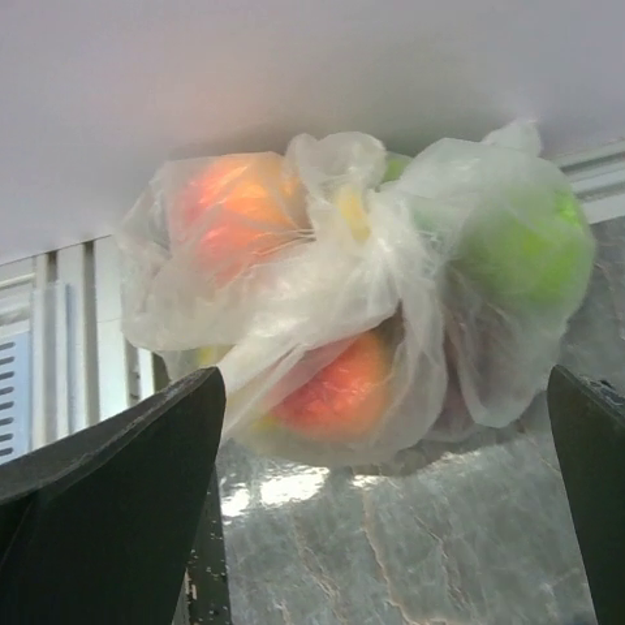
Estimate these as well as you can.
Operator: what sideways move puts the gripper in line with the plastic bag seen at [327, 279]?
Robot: Left by 2.5 cm
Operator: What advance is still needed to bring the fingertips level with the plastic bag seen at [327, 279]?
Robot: 8.4 cm
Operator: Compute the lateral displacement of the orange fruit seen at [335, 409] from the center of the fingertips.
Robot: Left by 2.4 cm
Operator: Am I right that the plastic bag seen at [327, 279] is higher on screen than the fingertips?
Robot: Yes
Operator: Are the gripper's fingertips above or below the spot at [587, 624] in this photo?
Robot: Above
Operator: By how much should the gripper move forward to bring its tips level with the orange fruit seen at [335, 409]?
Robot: 5.1 cm
